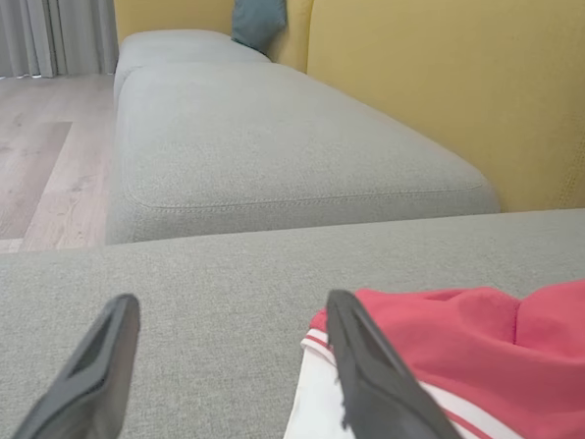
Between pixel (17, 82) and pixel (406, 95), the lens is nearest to pixel (406, 95).
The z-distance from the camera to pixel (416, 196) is 27.3 inches.
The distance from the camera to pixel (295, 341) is 11.8 inches.
